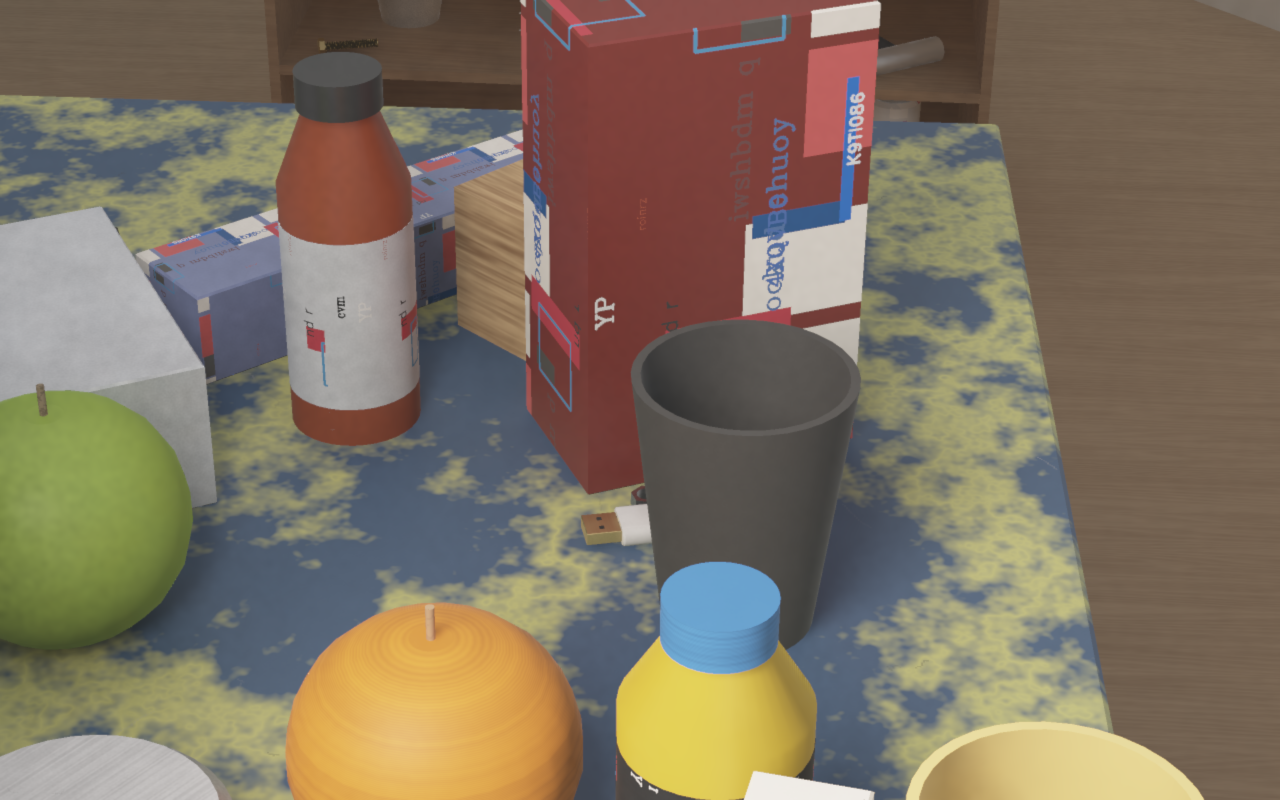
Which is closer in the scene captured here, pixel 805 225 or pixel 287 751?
pixel 287 751

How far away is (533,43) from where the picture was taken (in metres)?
0.812

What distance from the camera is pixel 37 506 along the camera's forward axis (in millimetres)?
725

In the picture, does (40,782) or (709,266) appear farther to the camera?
(709,266)

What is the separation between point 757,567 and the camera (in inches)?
29.41

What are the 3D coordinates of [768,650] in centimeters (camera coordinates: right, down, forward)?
(3.2, 6.2, 61.0)

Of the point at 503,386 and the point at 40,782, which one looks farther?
the point at 503,386

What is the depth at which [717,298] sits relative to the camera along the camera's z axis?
829mm

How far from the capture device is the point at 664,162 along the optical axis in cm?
79.5

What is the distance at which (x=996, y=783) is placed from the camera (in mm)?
620

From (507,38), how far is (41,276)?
181.5 cm

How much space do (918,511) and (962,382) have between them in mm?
91

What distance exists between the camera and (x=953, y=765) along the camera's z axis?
60.8cm

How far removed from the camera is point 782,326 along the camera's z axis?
2.532 feet

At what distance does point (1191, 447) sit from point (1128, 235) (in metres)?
0.444

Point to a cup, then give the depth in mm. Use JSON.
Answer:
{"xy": [741, 473], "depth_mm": 724}

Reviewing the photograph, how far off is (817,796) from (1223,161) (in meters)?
2.421

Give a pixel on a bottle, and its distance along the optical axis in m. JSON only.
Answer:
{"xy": [713, 693], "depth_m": 0.607}

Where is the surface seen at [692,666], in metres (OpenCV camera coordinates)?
(0.013, 0.066, 0.607)
